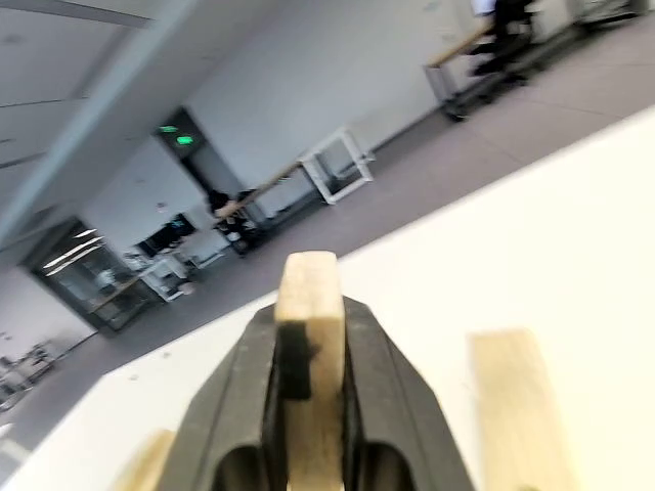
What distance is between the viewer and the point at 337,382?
66mm

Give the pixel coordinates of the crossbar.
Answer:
[308, 308]

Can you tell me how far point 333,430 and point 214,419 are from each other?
0.086 ft

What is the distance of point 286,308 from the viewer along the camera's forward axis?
0.066 m

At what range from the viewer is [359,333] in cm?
7.2

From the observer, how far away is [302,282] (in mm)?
74

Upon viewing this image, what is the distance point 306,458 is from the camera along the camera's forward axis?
0.234 feet

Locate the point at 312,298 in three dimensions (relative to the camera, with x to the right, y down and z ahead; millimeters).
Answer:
(-3, 7, 69)

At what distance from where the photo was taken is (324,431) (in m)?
0.069

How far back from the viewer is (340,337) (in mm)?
64

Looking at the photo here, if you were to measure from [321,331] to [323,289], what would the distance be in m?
0.011

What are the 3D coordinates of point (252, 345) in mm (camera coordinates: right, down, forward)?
(-16, 18, 71)

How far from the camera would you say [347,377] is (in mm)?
66
